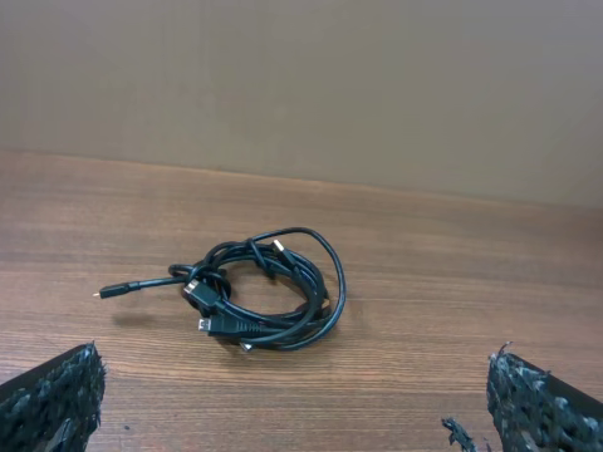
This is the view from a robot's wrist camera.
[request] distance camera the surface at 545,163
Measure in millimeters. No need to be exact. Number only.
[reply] 660
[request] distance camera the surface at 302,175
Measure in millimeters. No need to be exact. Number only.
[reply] 637
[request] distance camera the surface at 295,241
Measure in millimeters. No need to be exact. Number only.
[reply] 475
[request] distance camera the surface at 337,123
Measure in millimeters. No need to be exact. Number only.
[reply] 601
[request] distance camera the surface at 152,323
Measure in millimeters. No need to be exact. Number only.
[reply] 332
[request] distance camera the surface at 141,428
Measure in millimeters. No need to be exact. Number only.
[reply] 255
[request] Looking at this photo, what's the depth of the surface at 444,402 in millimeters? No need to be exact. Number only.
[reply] 305
